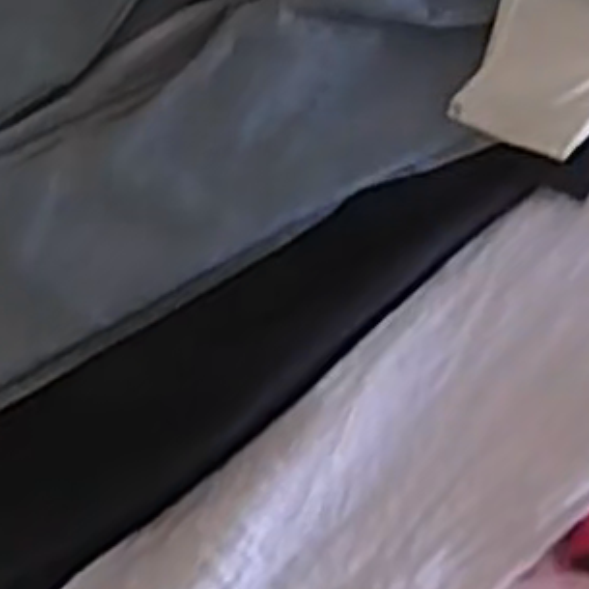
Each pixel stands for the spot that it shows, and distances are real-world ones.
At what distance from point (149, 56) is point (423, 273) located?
26.5 centimetres

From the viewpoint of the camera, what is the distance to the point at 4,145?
98.4 cm

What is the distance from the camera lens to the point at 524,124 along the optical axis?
36.08 inches

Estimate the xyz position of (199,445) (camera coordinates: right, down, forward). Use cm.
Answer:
(-6.6, 10.4, 90.2)

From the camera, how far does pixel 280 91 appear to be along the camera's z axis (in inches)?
37.42

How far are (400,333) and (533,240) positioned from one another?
0.389 ft

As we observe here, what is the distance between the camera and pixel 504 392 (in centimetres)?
89.9

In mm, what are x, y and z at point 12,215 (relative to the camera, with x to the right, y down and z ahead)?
(-211, -59, 954)

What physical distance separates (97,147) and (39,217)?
6.8cm

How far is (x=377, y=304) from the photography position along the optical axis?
92.1 centimetres

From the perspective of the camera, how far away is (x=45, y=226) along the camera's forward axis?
0.945 metres

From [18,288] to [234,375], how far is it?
0.175 m

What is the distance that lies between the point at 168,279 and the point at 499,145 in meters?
0.260

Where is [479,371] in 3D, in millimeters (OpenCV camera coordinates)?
(130, 54, 907)

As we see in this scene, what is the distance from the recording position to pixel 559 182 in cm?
93.4

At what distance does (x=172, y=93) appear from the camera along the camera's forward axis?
0.957 metres

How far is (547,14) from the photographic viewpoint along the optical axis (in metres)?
0.917

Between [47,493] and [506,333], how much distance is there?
34.1 cm
